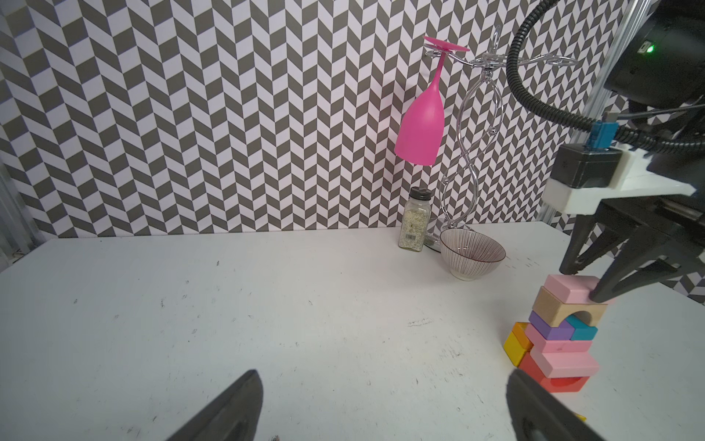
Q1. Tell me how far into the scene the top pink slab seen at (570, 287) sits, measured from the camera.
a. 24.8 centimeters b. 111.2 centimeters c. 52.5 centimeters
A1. a. 24.8 centimeters

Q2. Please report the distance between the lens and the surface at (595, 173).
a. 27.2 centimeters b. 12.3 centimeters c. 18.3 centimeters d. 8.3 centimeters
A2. c. 18.3 centimeters

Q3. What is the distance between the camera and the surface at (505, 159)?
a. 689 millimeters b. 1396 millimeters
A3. a. 689 millimeters

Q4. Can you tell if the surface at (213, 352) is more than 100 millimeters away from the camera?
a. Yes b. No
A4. a. Yes

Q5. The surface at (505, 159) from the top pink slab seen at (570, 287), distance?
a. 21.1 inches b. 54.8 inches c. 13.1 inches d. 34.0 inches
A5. a. 21.1 inches

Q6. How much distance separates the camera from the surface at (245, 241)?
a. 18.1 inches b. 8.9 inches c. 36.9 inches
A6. a. 18.1 inches

